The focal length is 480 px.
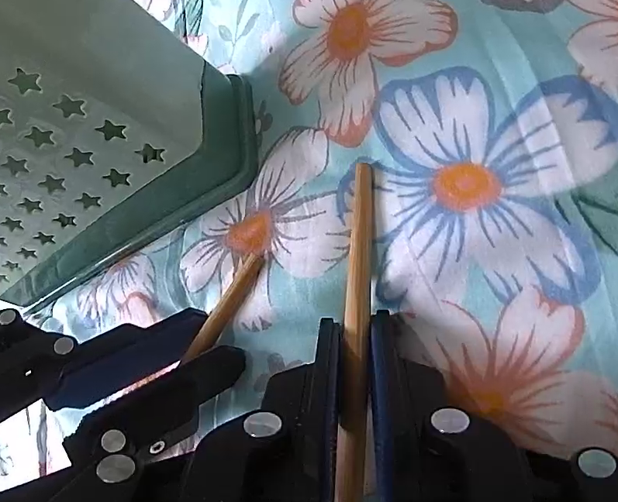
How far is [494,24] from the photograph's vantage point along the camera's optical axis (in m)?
0.115

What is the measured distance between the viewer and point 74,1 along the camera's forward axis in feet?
0.380

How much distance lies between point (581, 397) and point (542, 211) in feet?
0.138

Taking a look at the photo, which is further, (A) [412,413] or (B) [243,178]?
(B) [243,178]

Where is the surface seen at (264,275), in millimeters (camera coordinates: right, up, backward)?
(-13, -7, -145)

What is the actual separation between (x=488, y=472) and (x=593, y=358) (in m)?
0.038

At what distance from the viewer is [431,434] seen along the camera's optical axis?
0.258 ft

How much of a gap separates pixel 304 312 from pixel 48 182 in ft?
0.343

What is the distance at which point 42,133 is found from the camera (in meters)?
0.132

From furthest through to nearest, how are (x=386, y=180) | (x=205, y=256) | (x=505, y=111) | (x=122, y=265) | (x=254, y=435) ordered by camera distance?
(x=122, y=265) > (x=205, y=256) > (x=386, y=180) > (x=505, y=111) > (x=254, y=435)

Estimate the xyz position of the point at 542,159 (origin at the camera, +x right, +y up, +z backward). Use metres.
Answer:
(0.053, 0.021, -0.098)

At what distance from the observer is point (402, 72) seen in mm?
129

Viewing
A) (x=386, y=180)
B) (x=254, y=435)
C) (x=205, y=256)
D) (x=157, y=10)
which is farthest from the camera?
(x=157, y=10)

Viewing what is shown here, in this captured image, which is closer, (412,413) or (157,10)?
(412,413)

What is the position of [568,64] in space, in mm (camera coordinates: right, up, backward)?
(65, 46, -100)

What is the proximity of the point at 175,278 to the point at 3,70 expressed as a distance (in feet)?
0.306

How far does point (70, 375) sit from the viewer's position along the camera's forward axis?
131 millimetres

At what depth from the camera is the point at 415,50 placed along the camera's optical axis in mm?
128

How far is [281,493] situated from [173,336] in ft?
0.274

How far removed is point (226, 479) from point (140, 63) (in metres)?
0.124

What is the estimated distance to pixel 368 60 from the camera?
138mm

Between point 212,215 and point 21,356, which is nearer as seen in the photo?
point 21,356

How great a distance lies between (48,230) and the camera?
0.594ft
